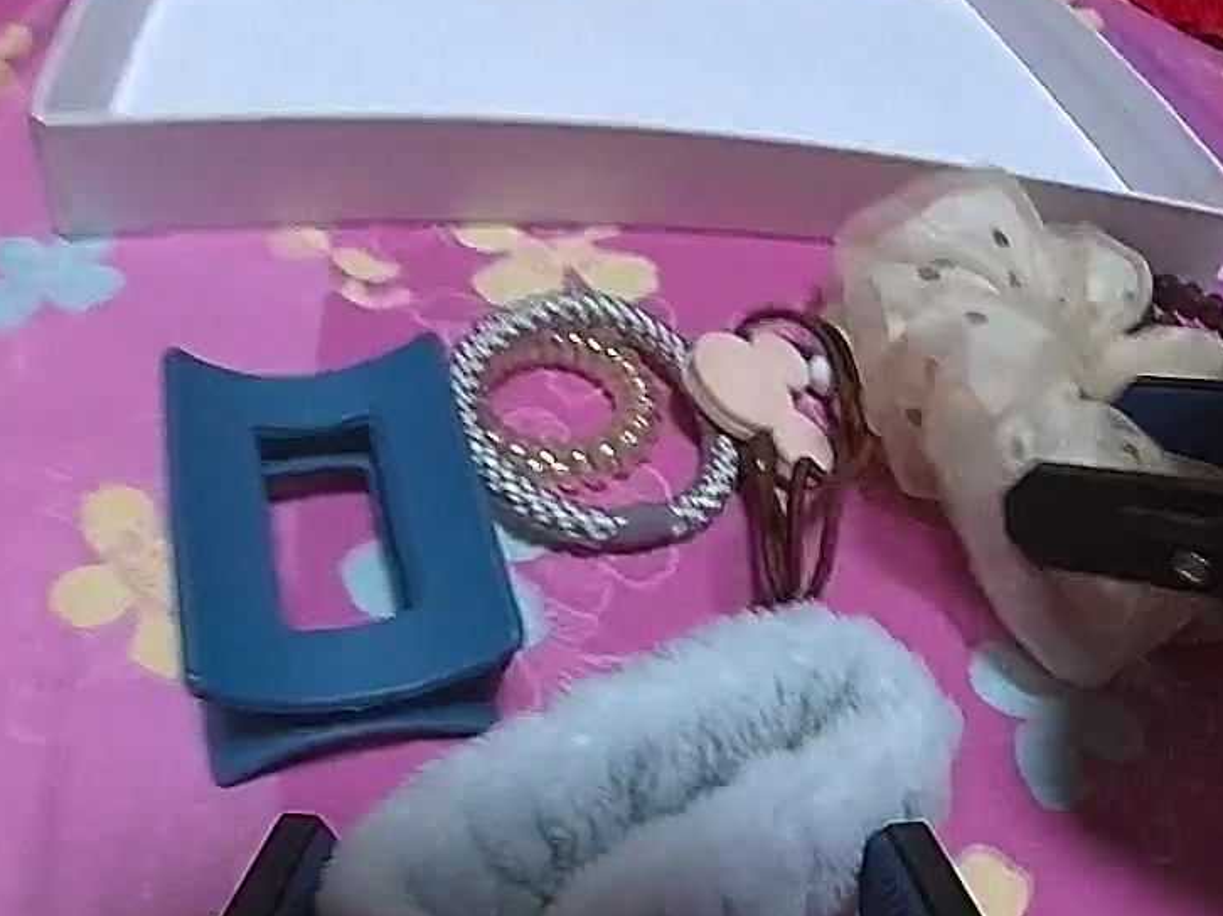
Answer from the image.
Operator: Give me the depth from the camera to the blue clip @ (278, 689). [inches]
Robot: 5.3
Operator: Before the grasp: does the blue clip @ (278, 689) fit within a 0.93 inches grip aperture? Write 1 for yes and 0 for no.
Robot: 0
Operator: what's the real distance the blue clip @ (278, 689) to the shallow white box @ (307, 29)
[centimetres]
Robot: 23.6
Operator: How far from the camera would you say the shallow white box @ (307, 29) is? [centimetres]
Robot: 27.4
